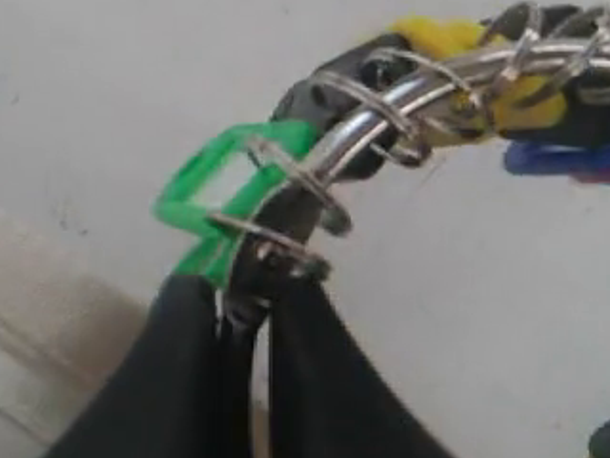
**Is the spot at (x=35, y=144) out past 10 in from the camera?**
Nope.

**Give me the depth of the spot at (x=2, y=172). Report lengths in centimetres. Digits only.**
20

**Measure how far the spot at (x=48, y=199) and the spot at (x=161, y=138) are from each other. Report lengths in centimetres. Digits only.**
3

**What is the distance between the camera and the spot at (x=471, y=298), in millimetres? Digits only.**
249

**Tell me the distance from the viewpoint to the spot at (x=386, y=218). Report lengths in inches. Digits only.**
10

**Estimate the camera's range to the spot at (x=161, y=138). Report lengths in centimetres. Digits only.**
22

